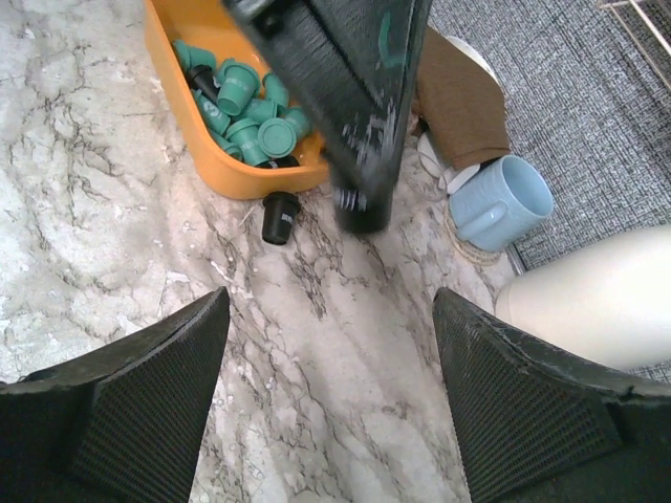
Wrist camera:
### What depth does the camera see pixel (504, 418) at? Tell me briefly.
About 3.3 inches from the camera.

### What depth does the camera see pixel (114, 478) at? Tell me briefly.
About 2.9 inches from the camera.

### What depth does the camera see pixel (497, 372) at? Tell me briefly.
About 3.5 inches from the camera.

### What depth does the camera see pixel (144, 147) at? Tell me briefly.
About 14.5 inches from the camera.

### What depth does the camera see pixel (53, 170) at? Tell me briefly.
About 12.6 inches from the camera.

